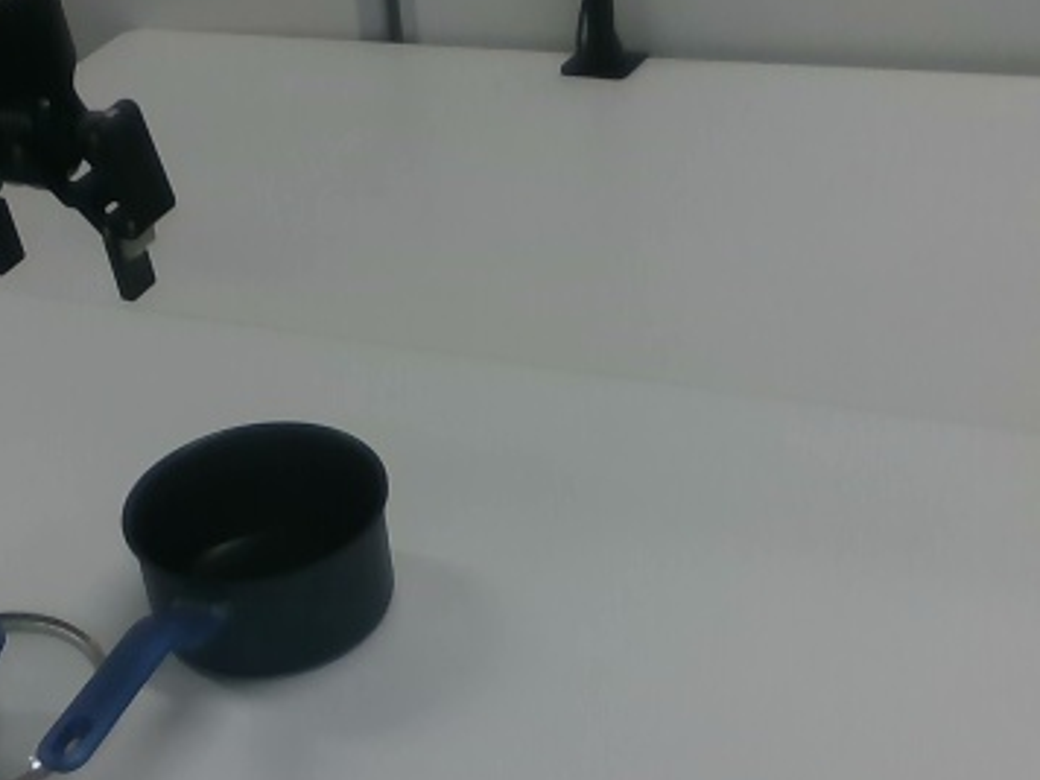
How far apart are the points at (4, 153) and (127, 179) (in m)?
0.076
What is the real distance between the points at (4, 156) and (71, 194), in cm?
4.6
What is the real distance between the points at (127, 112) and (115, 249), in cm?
7.3
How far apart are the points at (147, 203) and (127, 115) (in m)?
0.044
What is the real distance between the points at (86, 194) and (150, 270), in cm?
5.4
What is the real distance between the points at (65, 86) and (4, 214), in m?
0.117
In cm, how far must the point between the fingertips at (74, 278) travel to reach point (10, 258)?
4.4
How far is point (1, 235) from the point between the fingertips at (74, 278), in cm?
4.9
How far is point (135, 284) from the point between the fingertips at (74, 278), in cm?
5.2
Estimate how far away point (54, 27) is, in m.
0.829
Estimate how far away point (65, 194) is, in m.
0.858
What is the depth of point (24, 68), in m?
0.821
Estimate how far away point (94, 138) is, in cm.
82.7
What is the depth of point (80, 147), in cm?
86.5
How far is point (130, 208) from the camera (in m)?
0.846
